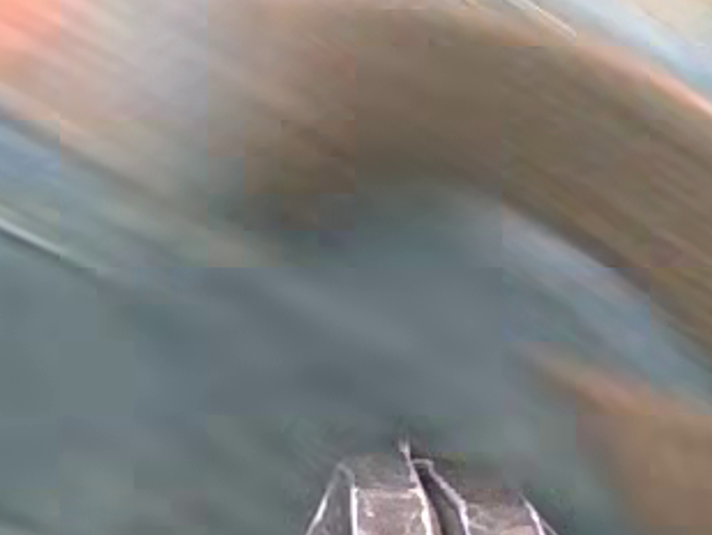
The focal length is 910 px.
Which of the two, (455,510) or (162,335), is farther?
(162,335)

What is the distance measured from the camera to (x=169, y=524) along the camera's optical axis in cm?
10.6

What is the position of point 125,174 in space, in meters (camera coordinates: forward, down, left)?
(0.131, -0.013, 0.033)

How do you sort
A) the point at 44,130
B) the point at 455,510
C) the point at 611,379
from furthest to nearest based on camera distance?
the point at 44,130 > the point at 611,379 > the point at 455,510

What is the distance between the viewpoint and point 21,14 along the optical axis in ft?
0.490

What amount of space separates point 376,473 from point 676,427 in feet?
0.123

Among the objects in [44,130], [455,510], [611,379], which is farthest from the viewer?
[44,130]

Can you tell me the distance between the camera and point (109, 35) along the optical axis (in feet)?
0.481

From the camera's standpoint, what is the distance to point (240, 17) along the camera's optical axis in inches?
5.73

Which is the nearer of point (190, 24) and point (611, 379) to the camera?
point (611, 379)

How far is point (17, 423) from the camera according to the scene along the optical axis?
0.115 meters

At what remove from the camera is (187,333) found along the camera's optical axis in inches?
4.57

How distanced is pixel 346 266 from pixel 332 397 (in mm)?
18

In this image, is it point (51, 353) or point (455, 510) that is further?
point (51, 353)

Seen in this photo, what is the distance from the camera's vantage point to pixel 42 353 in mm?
119

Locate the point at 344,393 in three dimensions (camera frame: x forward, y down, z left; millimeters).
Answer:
(108, 15, 1)

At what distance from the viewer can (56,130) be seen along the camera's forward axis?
0.137m

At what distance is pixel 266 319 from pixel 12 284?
0.037 m

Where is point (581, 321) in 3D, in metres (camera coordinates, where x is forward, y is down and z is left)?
(0.106, 0.007, -0.026)

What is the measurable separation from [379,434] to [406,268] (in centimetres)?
2.2

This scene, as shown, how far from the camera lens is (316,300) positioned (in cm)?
11.5

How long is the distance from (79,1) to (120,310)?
58 mm
